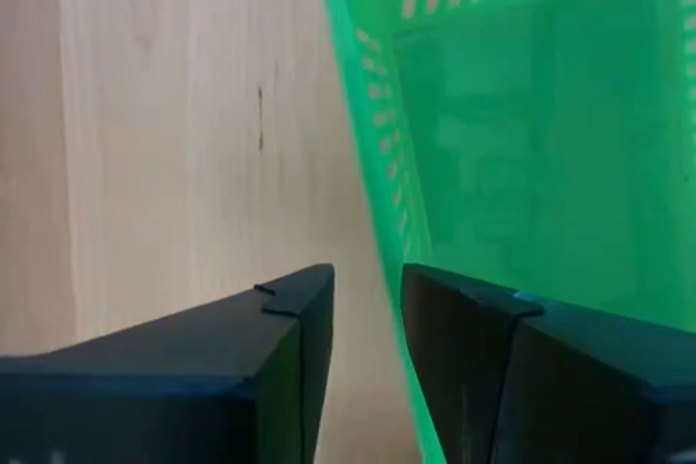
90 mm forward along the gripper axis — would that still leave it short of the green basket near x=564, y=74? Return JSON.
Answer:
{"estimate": false}
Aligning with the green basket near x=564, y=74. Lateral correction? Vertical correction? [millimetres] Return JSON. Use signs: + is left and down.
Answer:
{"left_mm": -70, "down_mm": -44}
